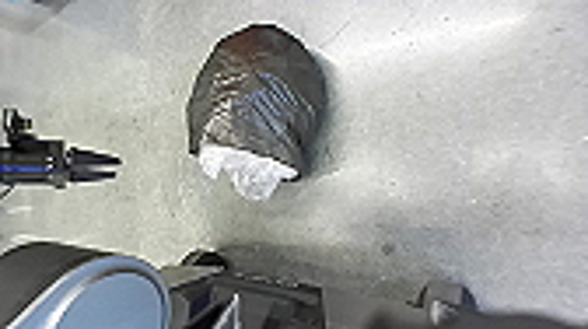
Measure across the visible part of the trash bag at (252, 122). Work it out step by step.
Physical size ≈ 31.8 cm
Edge pixels: (232, 177), (286, 33)
Size in pixels = √((286 − 232)² + (177 − 33)²) = 154 px
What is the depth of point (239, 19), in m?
0.869
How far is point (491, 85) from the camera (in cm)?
55.2
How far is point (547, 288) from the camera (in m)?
0.496
